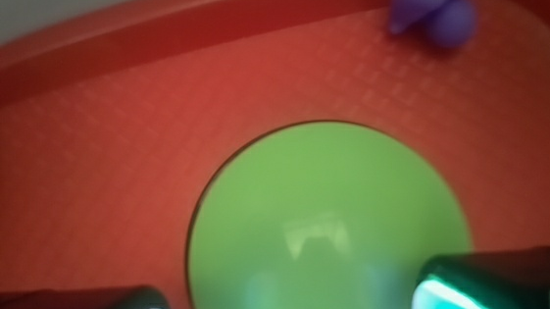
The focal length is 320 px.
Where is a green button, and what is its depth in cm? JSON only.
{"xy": [324, 264], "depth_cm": 7.6}
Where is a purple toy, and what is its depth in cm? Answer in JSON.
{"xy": [436, 4], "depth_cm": 10.2}
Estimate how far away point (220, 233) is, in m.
0.08
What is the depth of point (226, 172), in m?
0.08
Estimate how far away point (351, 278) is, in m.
0.08
